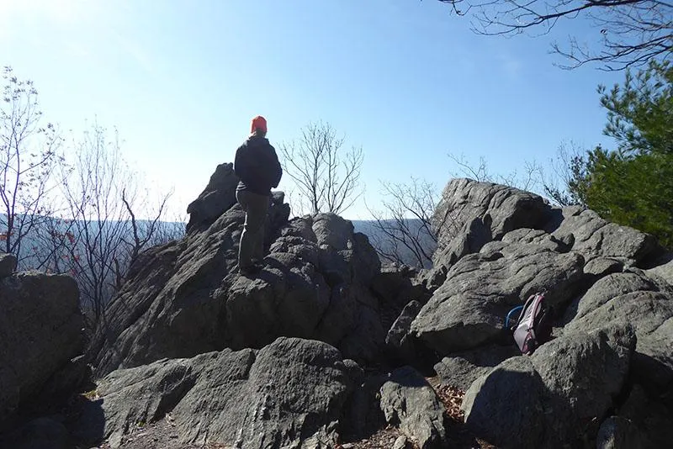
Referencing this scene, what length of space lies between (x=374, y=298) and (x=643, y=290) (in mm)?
5346

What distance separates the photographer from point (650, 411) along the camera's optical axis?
5352 millimetres

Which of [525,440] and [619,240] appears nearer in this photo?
[525,440]

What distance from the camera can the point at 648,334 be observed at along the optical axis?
20.6 feet

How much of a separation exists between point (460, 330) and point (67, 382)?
238 inches

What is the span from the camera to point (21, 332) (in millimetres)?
6613

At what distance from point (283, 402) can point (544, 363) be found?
10.0 feet

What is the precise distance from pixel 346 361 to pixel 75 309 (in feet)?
14.5

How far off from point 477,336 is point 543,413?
233 cm

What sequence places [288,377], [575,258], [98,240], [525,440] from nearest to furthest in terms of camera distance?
[525,440] < [288,377] < [575,258] < [98,240]

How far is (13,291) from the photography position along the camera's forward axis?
6.75 meters

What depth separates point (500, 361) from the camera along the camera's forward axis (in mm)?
6965

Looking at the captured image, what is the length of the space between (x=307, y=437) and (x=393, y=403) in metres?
1.14

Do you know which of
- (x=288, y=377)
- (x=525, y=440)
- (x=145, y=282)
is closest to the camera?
(x=525, y=440)

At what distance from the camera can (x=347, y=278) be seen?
998cm

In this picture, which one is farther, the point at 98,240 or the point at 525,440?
the point at 98,240

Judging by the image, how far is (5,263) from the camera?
22.8 feet

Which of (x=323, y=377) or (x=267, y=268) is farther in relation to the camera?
(x=267, y=268)

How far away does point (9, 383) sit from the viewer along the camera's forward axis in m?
6.12

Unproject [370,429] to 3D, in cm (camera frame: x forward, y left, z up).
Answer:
(539, -39, -234)

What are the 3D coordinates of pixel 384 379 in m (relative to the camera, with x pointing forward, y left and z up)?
(6.30, -0.63, -2.07)

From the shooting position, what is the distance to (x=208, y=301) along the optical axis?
8820 mm

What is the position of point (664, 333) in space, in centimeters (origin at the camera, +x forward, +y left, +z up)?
(615, -427, -142)
